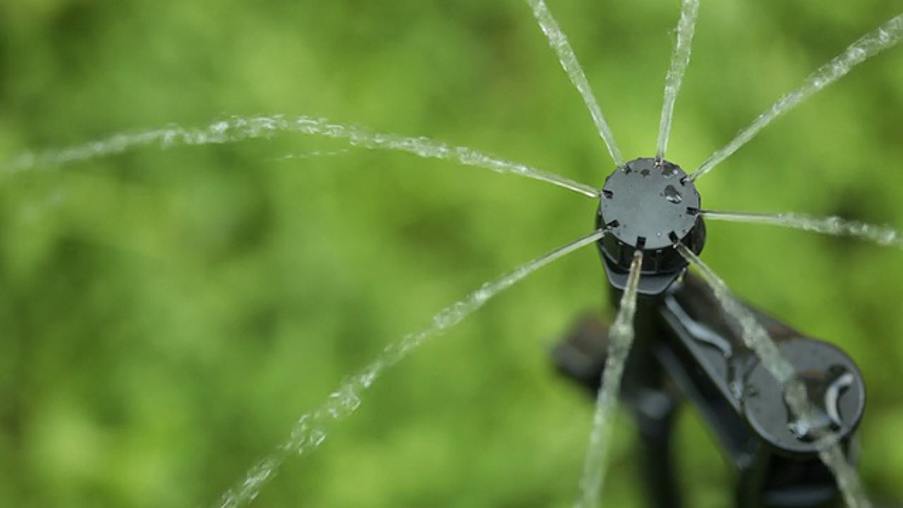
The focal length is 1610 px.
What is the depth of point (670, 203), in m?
0.274
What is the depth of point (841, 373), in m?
0.293
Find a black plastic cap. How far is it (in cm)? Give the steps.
Position in the image: (649, 222)
Edges: (644, 292), (653, 158)
Apparent size = √((653 - 644)² + (292 - 158)²) = 134 px
True size ≈ 2.3 cm
Depth = focal length × true size / apparent size = 1610 × 2.3 / 134 = 27.6 cm
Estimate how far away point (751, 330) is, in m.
0.294
